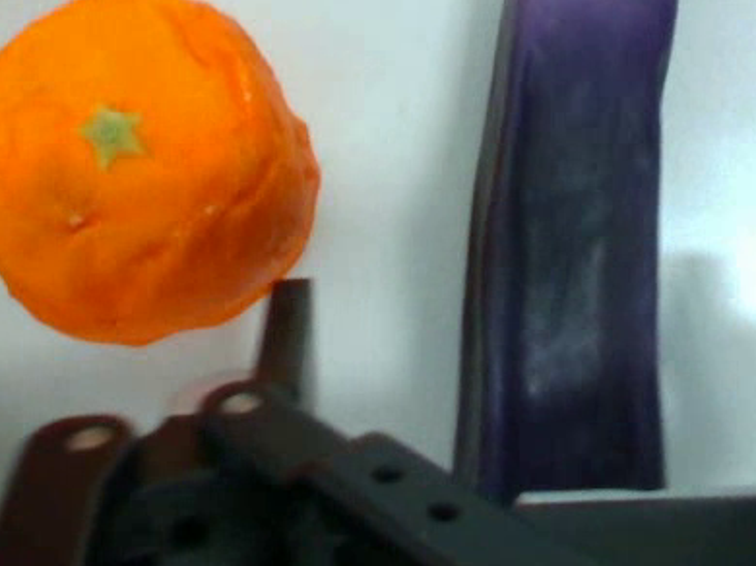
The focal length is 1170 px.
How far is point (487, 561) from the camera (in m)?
0.10
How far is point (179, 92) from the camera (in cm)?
19.2
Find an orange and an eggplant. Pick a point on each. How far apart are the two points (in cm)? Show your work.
Orange: at (130, 167), depth ~ 18.9 cm
Eggplant: at (576, 196), depth ~ 21.4 cm
Offset across the image ~ 7.7 cm
Depth offset = 21.4 - 18.9 = 2.5 cm
Distance = sqrt(offset across the image**2 + depth offset**2) = sqrt(7.7**2 + 2.5**2) = 8.1 cm
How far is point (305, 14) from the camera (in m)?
0.24
